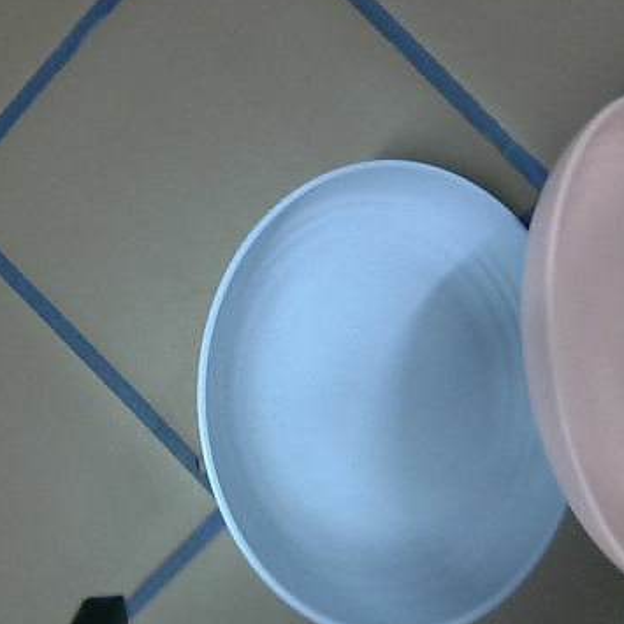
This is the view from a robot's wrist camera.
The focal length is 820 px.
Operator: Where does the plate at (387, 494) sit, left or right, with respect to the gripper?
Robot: Pretty sure it's right.
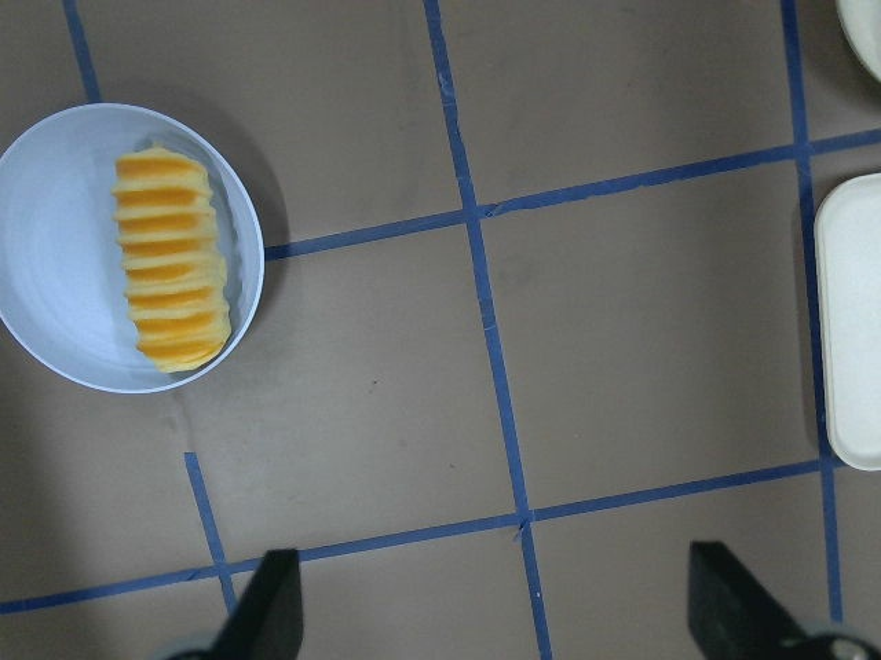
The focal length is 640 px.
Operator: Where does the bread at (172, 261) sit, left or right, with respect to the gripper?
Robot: Pretty sure it's left.
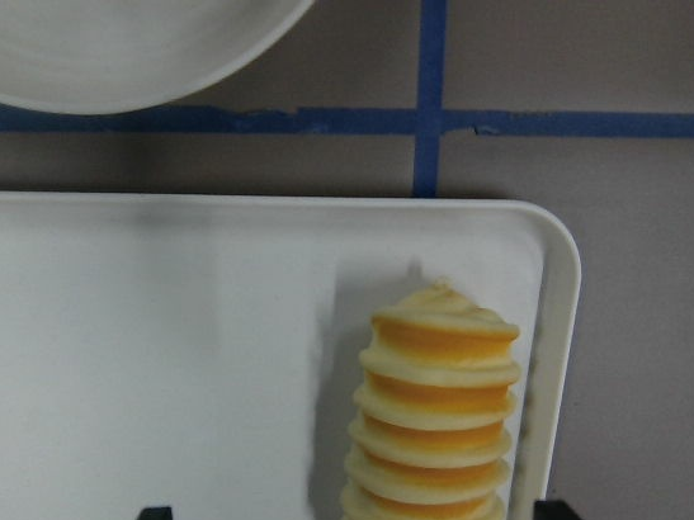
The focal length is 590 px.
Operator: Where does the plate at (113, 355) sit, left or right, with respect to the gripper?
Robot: Pretty sure it's left.
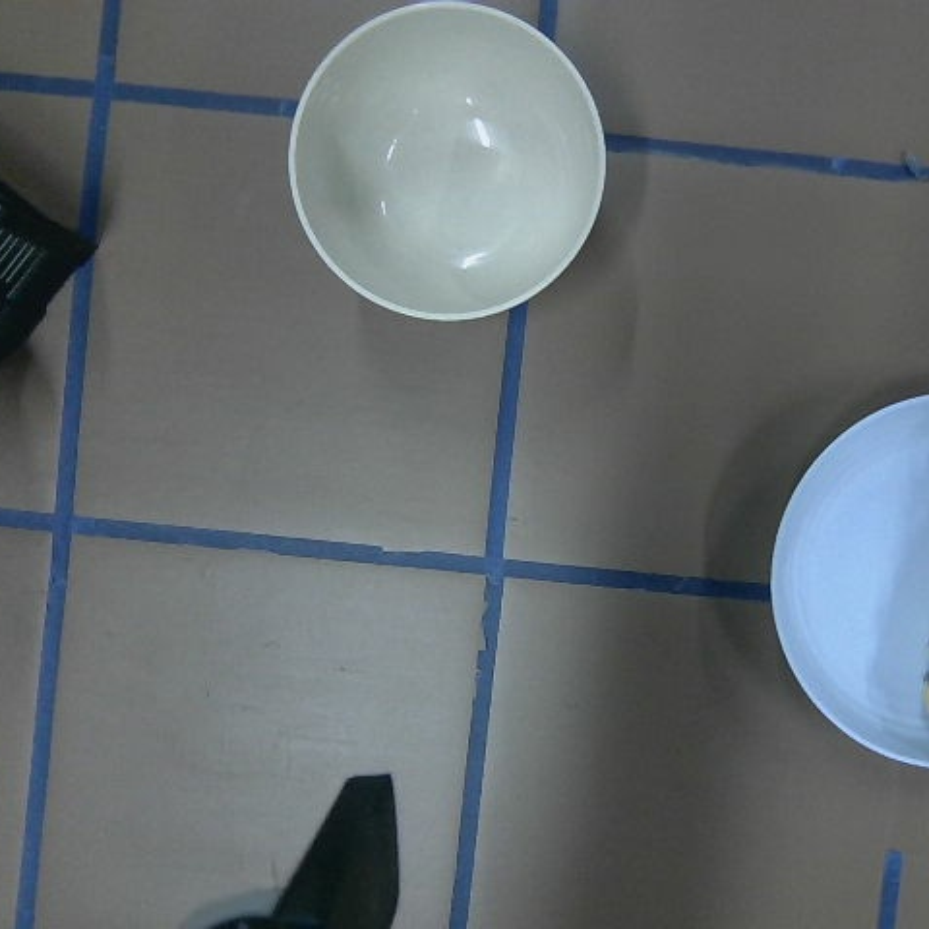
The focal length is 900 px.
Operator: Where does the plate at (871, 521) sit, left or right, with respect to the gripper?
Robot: Pretty sure it's right.
